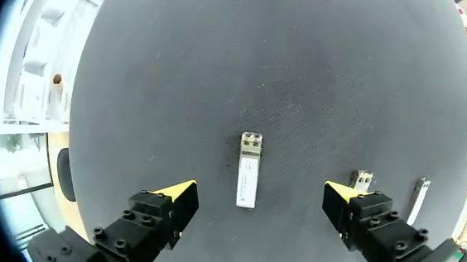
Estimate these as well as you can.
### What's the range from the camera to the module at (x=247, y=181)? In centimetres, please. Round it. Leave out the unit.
12

